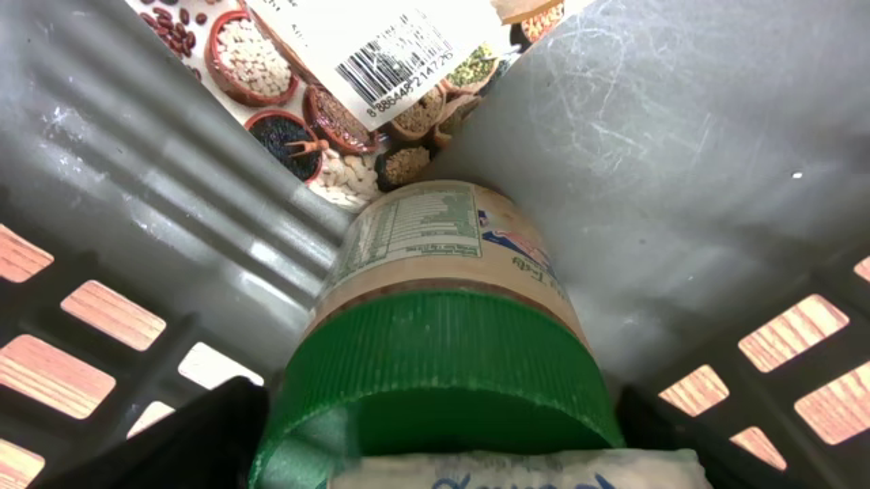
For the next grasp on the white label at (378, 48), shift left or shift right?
left
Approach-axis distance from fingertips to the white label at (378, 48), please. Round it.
0.03 metres
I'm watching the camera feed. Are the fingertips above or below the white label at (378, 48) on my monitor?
below
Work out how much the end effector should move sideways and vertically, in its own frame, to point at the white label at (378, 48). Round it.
0.01 metres to the left, 0.07 metres up
